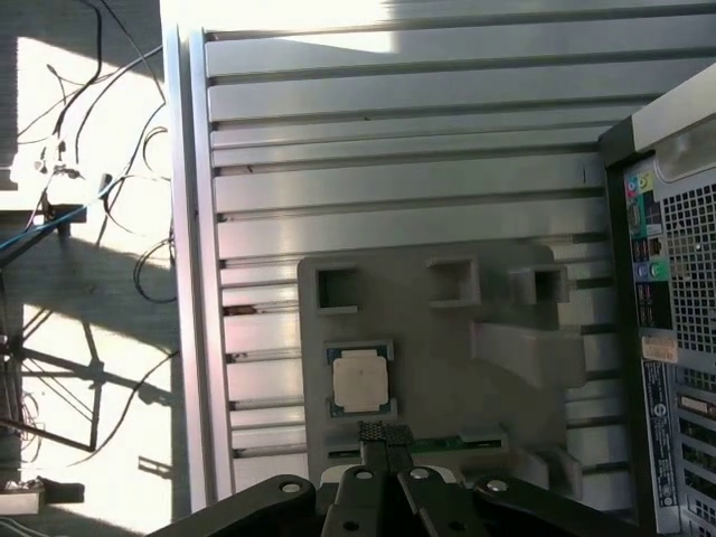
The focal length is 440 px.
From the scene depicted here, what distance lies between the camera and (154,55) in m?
1.208

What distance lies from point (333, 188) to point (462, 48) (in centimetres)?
16.9

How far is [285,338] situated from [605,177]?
0.301 metres

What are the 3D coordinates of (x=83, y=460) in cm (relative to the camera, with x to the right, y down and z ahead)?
(-73.2, 49.7, 116.7)

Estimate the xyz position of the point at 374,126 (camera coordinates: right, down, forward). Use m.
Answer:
(0.014, -0.127, 0.382)

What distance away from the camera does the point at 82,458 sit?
3.826 ft

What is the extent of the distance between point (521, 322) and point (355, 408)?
0.157 metres

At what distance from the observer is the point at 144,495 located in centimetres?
117.0

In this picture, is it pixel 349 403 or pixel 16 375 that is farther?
pixel 16 375

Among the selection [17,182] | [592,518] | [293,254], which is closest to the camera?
[592,518]

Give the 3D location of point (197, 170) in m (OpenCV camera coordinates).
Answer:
(-0.136, -0.088, 0.375)

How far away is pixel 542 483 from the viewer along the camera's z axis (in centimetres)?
33.1

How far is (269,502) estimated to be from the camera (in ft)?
0.323

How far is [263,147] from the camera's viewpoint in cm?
37.9

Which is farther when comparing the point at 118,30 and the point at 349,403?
the point at 118,30

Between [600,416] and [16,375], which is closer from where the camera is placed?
[600,416]

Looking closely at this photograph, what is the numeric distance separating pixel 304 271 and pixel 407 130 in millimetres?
151

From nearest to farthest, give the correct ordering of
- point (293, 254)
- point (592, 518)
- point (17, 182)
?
point (592, 518) → point (293, 254) → point (17, 182)

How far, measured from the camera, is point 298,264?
14.71 inches

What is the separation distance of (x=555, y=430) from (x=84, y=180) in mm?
1284

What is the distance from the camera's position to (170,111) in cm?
37.6

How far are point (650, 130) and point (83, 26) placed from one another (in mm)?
1445

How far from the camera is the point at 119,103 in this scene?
120.2 cm
